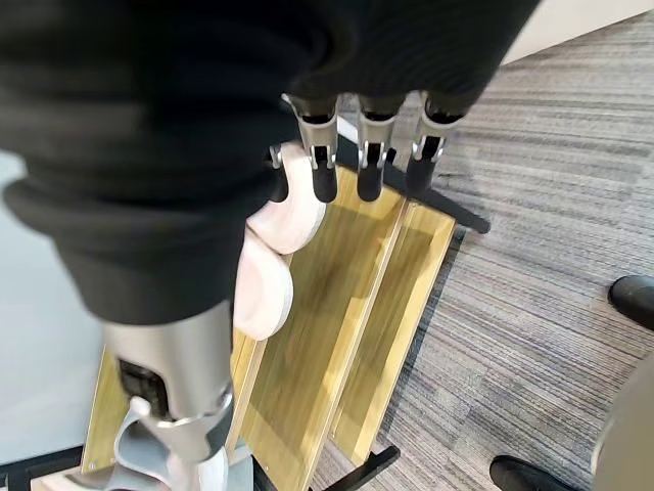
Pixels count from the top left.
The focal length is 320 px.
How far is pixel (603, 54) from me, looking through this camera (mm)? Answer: 497
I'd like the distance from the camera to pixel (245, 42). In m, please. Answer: 0.043
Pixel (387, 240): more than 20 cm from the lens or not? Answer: Yep
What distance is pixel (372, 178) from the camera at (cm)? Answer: 16.2
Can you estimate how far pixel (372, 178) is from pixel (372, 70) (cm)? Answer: 10.1
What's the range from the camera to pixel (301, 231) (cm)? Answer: 26.9
